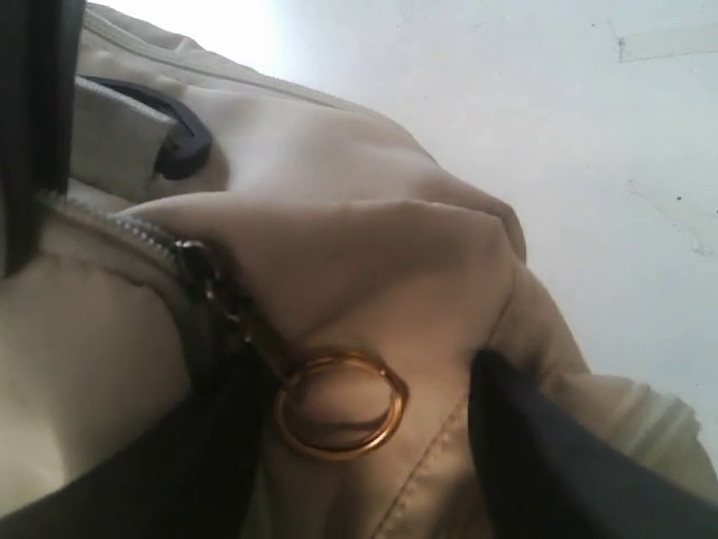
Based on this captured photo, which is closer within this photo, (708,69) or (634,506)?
(634,506)

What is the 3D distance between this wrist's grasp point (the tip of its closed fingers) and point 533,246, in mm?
166

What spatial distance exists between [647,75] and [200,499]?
0.962ft

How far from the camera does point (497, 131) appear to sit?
0.302 meters

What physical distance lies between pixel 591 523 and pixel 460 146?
0.856ft

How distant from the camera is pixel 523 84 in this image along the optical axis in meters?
0.312

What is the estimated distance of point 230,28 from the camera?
452 millimetres

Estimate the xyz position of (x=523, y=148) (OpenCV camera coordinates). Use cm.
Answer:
(8.7, -5.0, 29.1)

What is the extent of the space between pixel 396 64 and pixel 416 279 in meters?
0.279

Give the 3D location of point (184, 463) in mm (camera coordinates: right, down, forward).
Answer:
(-23, 30, 76)

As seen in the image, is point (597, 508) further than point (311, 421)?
No

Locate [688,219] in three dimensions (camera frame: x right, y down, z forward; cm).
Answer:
(14.3, -1.1, 24.1)

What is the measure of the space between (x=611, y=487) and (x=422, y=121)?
276 millimetres

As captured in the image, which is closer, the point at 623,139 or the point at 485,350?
the point at 485,350

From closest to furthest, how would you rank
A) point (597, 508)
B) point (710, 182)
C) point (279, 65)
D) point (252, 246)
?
point (597, 508), point (252, 246), point (710, 182), point (279, 65)

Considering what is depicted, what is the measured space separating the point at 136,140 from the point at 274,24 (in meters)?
0.333

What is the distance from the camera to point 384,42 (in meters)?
0.374

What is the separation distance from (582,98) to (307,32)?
21.1 centimetres

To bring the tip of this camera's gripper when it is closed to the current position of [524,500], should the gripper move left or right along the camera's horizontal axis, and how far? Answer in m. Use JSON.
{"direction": "right", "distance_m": 0.024}

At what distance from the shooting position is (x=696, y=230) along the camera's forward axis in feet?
0.781

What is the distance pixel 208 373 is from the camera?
10.1 centimetres

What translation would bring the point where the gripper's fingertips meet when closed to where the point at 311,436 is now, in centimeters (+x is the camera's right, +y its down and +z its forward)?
(-1.0, 0.5, -1.3)

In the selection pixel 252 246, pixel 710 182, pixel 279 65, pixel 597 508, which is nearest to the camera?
pixel 597 508

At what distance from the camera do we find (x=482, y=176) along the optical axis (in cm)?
29.1

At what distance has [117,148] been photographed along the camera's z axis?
0.132m

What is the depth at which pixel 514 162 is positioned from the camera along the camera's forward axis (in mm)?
289

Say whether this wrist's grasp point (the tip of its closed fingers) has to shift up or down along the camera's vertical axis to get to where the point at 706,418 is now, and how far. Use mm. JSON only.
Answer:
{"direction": "down", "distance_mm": 32}
